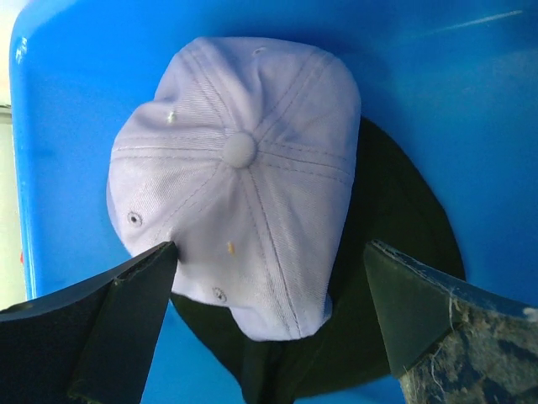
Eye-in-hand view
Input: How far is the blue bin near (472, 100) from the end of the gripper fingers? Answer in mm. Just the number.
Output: 135
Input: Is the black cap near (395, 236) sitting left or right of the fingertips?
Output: right
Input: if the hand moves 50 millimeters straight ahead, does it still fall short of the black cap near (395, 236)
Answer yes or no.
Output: No.
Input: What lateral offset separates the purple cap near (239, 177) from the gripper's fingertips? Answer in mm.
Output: 14 to the left
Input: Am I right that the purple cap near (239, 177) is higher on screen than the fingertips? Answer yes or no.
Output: Yes.
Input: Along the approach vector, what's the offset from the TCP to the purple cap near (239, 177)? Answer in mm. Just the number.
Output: 23
